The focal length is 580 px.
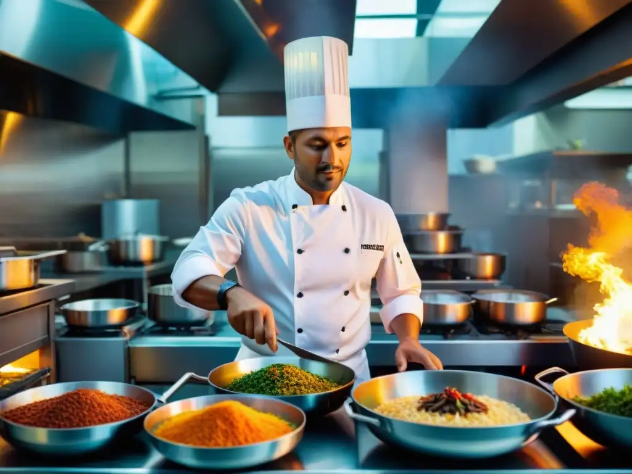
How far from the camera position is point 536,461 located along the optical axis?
108cm

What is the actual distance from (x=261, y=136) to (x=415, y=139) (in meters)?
1.25

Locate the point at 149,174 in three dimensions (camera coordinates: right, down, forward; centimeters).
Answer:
(-140, -52, 482)

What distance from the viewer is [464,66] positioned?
2.79 m

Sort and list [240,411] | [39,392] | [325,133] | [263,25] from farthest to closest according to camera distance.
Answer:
[263,25] > [325,133] > [39,392] > [240,411]

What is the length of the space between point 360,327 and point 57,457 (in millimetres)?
1164

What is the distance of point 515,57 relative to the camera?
8.44 feet

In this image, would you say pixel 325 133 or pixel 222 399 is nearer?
pixel 222 399

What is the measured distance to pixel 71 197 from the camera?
4.44 metres

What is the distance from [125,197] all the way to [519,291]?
10.6ft

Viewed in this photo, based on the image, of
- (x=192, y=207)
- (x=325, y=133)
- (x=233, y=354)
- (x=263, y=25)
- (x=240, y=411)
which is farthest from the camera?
(x=192, y=207)

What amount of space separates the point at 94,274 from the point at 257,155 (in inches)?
61.0

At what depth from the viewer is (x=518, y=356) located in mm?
2717

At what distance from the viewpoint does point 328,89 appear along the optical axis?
1931 mm

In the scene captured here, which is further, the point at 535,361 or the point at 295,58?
the point at 535,361

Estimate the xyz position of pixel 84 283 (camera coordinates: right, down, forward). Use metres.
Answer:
(-1.42, 0.29, 3.55)

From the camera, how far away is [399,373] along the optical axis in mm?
1365

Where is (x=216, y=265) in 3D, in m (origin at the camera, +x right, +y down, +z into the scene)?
(-0.32, 0.09, 1.87)

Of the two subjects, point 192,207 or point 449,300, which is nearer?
point 449,300

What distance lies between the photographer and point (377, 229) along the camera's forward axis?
6.89 ft

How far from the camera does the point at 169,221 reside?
479 cm

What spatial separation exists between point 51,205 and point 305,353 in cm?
348

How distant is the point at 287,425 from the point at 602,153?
474 cm
